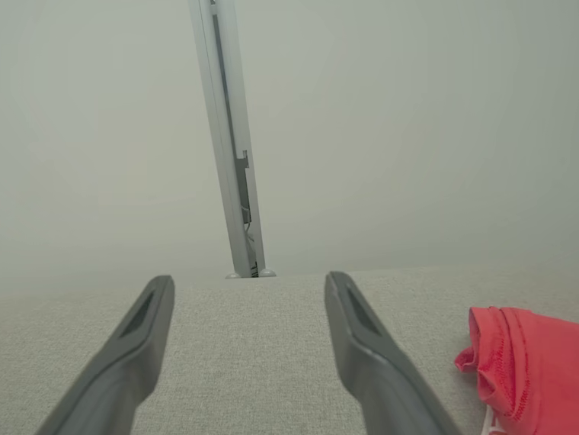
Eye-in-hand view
Input: What's the distance to the point at (530, 359) from the camera position, in centimeters? Number only.
Output: 26.3
Input: is the point at (275, 17) nearer to camera compared to the point at (430, 363)
Reply YES or NO.
Output: NO
Input: Camera-to-point at (78, 56) range, in centimeters? Number only.
Output: 68.0
Input: Camera-to-point at (196, 262) range, in centimeters? Number only.
Output: 79.8
Input: distance camera the point at (338, 125)
[centimeters] Number only.
Output: 71.6
Input: Measure the point at (196, 262) to the point at (574, 246), straight line. [centimeters] Number only.
Output: 74.3
